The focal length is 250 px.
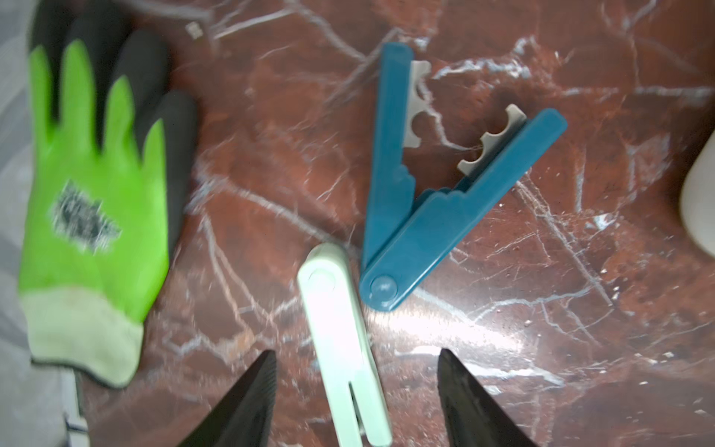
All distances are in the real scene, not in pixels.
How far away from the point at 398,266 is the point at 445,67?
114 mm

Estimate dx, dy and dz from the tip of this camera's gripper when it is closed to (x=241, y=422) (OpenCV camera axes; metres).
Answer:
(-0.031, 0.001, -0.027)

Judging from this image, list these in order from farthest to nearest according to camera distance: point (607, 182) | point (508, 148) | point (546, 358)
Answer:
point (546, 358) > point (607, 182) > point (508, 148)

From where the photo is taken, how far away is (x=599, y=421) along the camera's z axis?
191 millimetres

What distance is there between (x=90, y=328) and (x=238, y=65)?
0.211 metres

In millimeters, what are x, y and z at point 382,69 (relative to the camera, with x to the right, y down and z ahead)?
(14, -77, 134)

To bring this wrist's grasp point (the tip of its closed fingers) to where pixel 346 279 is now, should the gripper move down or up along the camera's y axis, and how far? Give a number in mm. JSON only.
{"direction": "up", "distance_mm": 18}

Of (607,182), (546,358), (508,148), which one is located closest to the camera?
(508,148)

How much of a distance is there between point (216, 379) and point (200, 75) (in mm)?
212

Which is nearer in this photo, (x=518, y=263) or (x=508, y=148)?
(x=508, y=148)

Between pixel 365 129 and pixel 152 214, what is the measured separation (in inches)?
5.69

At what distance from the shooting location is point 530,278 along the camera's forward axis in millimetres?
171

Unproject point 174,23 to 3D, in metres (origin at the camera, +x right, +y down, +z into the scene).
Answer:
(-0.110, -0.113, 0.152)

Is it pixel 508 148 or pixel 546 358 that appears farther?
pixel 546 358

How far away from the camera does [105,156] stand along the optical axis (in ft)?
0.495

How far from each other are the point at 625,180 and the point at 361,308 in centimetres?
18.6

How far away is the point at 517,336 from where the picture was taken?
0.592 feet

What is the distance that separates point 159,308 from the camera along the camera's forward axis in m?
0.193

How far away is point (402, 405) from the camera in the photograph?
7.80 inches

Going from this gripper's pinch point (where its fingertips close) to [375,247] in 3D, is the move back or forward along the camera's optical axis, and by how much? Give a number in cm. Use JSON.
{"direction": "forward", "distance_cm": 5.4}

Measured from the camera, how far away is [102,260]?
17.0 cm

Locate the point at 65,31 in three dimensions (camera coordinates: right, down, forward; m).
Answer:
(-0.167, -0.103, 0.144)

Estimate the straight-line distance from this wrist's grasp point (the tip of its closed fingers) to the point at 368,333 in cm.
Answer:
9.6

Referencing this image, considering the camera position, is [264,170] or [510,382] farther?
[510,382]

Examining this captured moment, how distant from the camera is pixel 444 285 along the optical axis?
0.577ft

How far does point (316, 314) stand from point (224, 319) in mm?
85

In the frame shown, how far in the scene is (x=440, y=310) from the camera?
18.0cm
